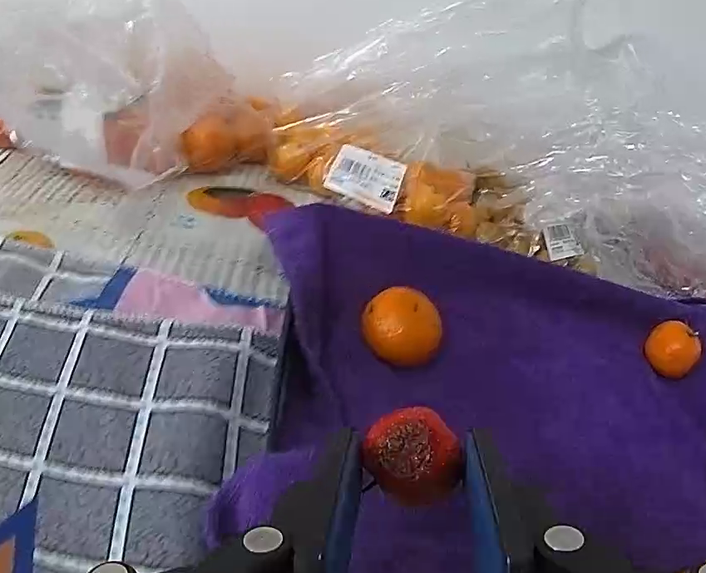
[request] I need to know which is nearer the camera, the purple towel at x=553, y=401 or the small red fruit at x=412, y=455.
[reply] small red fruit
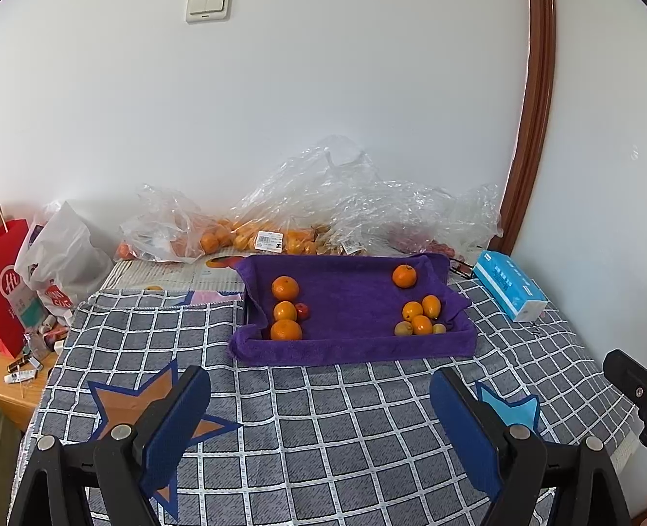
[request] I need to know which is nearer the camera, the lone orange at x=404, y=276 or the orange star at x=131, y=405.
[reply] orange star
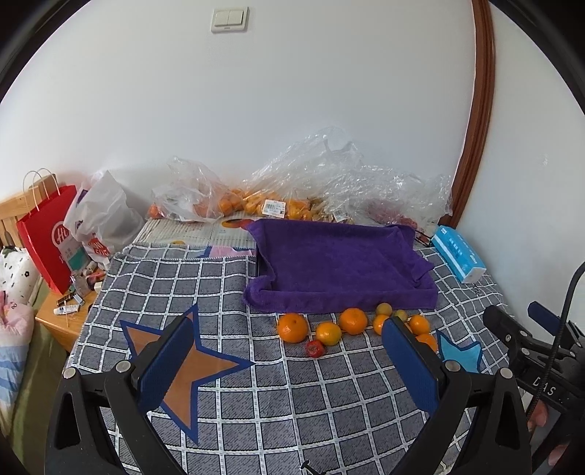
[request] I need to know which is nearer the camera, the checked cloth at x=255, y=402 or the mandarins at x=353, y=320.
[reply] checked cloth
